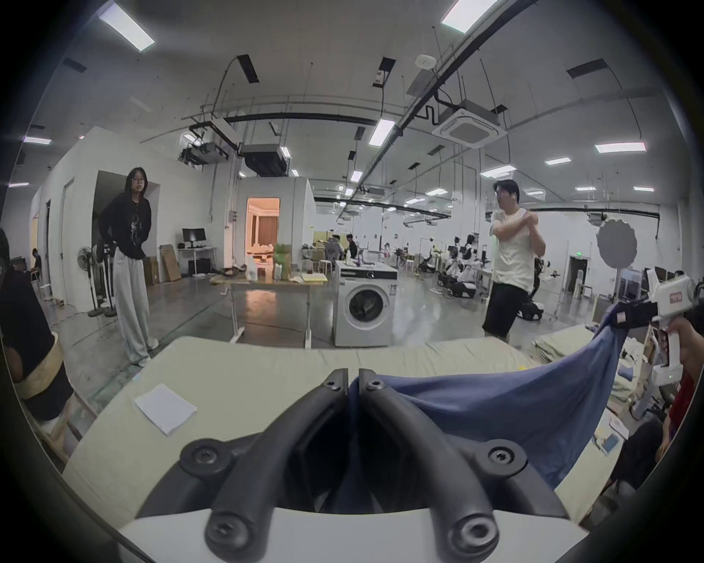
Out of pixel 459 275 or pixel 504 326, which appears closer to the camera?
pixel 504 326

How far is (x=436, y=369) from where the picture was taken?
861mm

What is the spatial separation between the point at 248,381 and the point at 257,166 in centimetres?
613.5

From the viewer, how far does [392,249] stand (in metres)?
8.399

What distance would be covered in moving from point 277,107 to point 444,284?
7296 mm

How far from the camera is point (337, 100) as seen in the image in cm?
441.6

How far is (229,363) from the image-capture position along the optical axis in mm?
757

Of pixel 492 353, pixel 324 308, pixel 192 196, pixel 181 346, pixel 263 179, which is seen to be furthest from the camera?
pixel 263 179

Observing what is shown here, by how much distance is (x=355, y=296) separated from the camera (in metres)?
2.089

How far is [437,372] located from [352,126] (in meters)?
7.810

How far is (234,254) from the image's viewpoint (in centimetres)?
610.9

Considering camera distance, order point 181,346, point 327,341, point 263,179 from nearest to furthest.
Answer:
point 181,346
point 327,341
point 263,179

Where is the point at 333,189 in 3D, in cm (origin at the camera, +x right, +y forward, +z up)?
(-83.7, 837.7, 399.9)

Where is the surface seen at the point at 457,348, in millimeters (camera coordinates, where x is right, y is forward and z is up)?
(600, 1061, -380)

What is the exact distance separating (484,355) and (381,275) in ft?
4.070

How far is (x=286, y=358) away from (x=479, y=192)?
8.112 m

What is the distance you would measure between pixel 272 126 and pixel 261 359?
27.259 feet

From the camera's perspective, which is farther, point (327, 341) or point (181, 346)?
point (327, 341)

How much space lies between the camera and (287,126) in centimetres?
587.5

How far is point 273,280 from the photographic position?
5.629 feet

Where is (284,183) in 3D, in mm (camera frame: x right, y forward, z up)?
(-2201, 6044, 3203)

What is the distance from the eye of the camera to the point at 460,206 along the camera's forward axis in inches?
252.06

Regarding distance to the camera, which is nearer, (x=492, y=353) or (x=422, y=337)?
(x=492, y=353)
